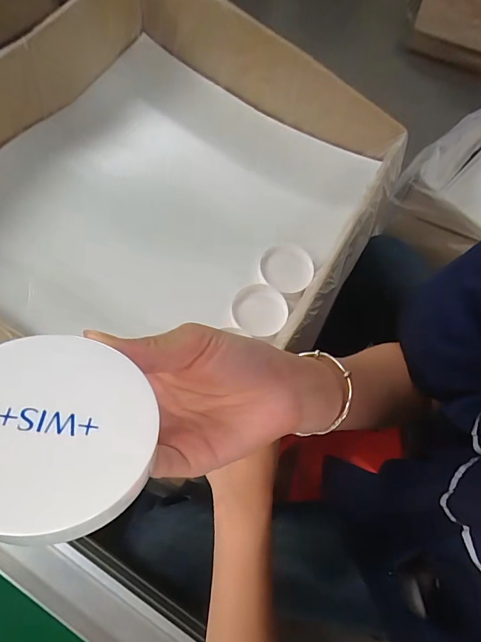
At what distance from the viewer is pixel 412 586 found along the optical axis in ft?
0.940

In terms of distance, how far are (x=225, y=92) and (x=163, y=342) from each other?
2.064 ft

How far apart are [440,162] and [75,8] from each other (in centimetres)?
73.6

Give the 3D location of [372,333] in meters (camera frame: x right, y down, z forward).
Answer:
(0.278, 0.040, 0.832)

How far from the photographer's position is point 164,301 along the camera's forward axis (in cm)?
57.6

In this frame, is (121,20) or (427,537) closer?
(427,537)

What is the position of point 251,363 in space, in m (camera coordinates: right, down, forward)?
(0.006, 0.026, 0.213)

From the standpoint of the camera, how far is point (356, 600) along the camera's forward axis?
39.9cm

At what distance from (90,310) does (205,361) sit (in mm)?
366

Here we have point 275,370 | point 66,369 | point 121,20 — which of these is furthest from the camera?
point 121,20

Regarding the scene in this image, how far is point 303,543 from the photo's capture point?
1.381 feet

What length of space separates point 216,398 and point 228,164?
530mm

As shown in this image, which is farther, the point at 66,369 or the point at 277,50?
the point at 277,50

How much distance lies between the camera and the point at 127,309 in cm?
54.6

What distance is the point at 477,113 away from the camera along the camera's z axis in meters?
0.951

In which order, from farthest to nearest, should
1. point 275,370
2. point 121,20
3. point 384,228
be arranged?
point 384,228, point 121,20, point 275,370

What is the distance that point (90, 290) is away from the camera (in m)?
0.530

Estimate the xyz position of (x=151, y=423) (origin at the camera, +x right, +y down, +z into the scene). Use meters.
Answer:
(-0.034, 0.041, 0.148)

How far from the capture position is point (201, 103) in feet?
2.264

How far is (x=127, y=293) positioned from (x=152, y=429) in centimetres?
43.3

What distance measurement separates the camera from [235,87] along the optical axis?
70.2 centimetres

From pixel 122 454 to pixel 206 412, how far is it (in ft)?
0.254
